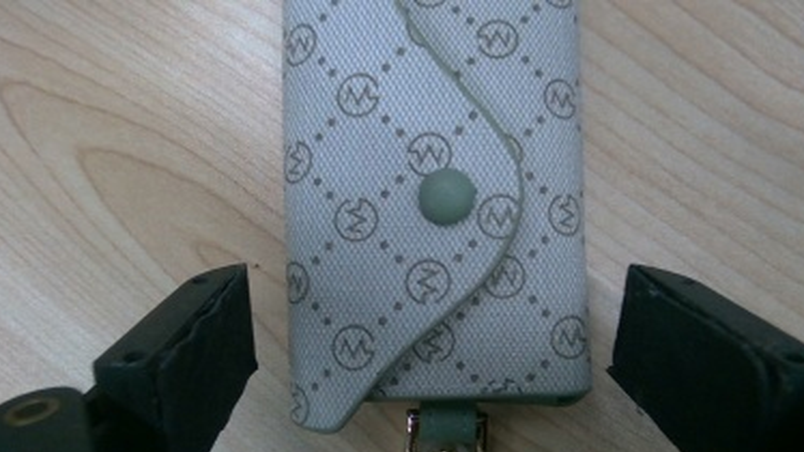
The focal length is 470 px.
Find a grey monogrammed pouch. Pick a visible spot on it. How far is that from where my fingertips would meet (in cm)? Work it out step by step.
Where the fingertips would meet: at (431, 285), depth ≈ 11.2 cm
Grey monogrammed pouch: at (431, 82), depth ≈ 8.8 cm
Ahead = object depth − fingertip depth = 8.8 − 11.2 = -2.4 cm
Right of the fingertips ≈ -0.2 cm
Down from the fingertips ≈ -4.0 cm
Straight-line distance = √(ahead² + right² + down²) = √((-2.4)² + (-0.2)² + (-4.0)²) = 4.7 cm
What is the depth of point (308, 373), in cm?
9.1
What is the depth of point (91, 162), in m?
0.119
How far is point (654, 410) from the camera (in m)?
0.079
